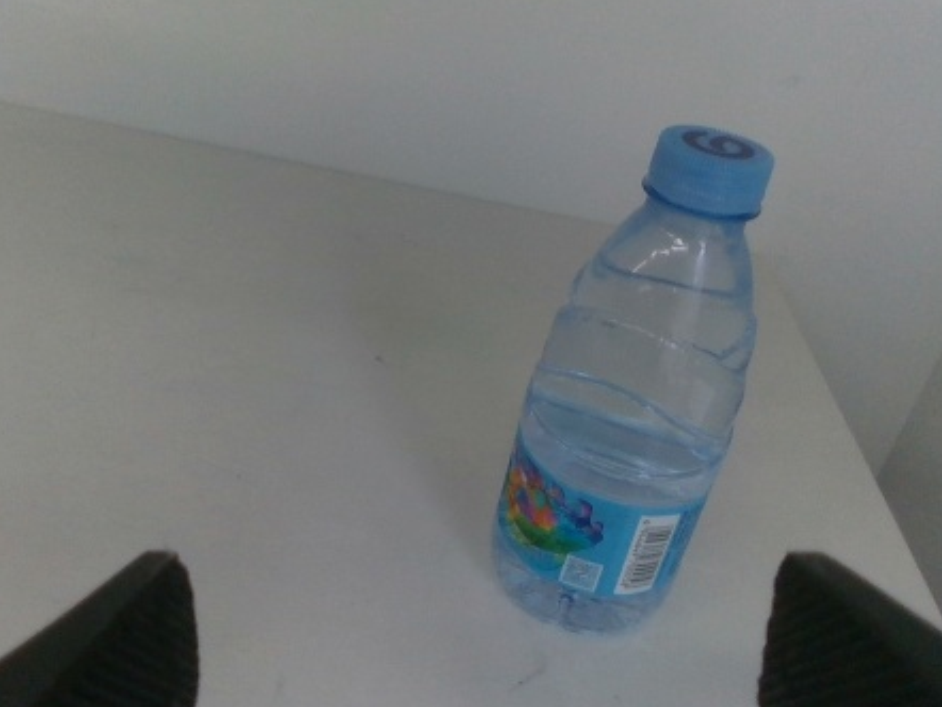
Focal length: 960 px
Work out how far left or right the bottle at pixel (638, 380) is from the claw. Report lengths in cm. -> right 4.8 centimeters
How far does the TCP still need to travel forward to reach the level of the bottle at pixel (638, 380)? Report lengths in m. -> 0.147 meters
